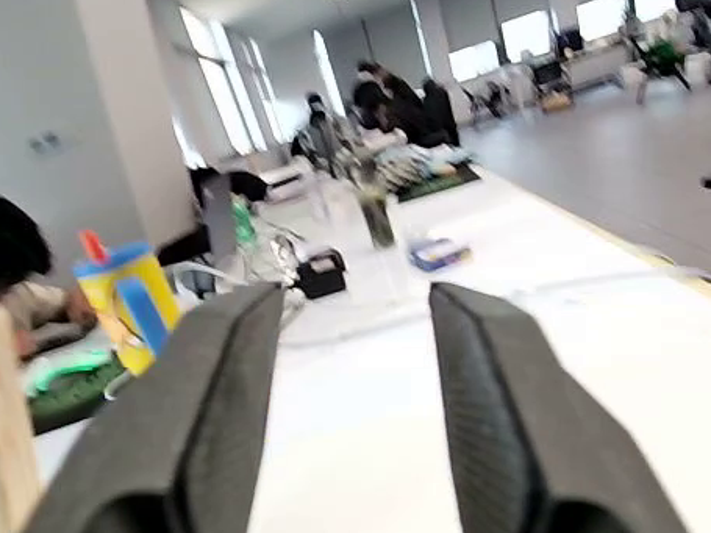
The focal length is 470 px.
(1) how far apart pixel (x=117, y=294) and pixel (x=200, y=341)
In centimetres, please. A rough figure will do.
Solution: The distance is about 51 cm.
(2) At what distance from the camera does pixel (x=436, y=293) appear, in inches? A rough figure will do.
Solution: Maybe 4 in.
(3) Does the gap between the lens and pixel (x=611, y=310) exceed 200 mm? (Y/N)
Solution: Y.
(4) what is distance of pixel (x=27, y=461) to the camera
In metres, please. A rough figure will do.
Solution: 0.22 m or so.
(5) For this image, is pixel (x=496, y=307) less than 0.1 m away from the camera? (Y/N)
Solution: Y.
